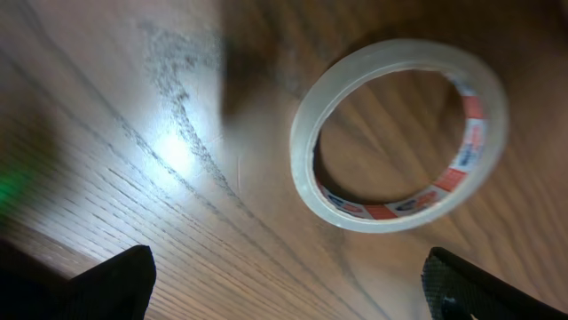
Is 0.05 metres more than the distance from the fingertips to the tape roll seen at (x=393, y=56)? No
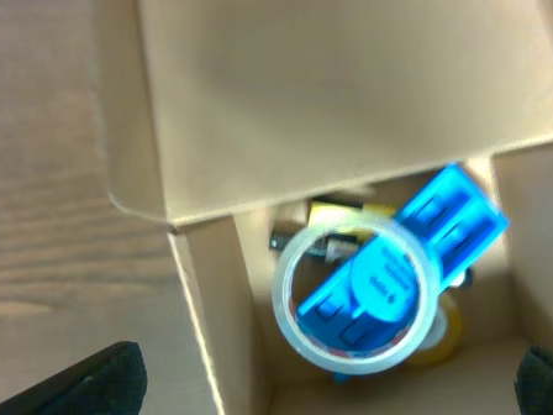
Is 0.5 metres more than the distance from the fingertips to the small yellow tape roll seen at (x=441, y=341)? Yes
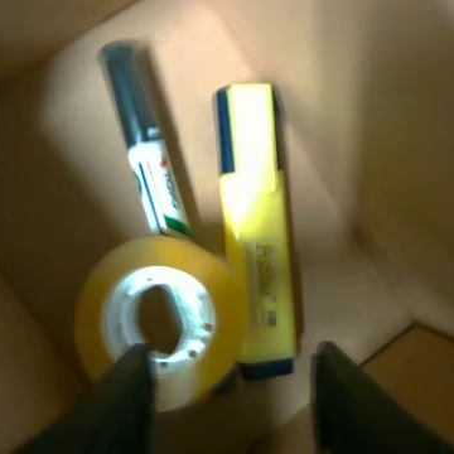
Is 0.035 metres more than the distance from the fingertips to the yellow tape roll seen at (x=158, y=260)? No
